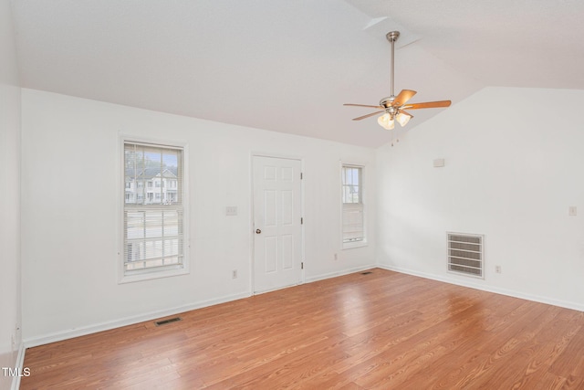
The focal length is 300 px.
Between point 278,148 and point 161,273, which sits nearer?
point 161,273

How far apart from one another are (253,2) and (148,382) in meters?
3.05

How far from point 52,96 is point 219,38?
185 centimetres

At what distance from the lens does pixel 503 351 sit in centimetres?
269

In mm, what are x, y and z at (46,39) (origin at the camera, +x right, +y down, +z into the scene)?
(-1948, -1229, 2340)

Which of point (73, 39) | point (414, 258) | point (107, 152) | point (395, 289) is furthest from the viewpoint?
point (414, 258)

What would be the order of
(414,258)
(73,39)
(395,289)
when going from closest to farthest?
(73,39)
(395,289)
(414,258)

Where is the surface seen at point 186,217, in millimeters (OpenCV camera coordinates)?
(-1339, 290, 3754)

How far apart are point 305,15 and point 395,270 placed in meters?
4.75

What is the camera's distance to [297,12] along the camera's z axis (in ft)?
8.09

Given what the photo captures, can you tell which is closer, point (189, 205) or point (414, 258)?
point (189, 205)

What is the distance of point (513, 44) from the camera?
107 inches

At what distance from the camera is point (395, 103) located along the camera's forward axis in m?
2.58

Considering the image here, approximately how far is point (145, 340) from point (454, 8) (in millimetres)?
4057

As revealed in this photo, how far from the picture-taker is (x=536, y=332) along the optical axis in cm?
306

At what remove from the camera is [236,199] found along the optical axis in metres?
4.22

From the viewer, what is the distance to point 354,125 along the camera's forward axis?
4.90 metres

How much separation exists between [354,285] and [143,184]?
3450mm

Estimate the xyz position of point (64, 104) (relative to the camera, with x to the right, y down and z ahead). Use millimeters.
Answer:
(-2337, -927, 3033)

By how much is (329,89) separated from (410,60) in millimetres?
968

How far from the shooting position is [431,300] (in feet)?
13.4

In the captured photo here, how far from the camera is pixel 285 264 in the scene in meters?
4.73
